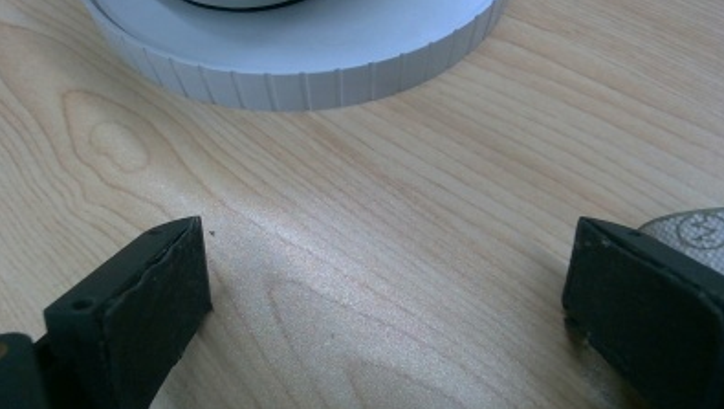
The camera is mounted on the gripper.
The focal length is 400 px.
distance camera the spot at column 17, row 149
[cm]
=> 11.7 cm
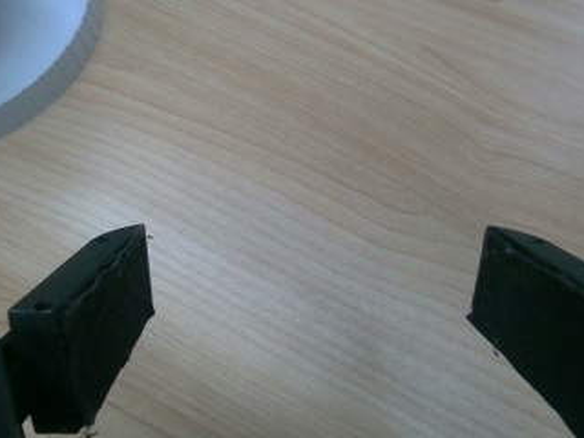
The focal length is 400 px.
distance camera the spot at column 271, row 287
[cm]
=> 15.7 cm
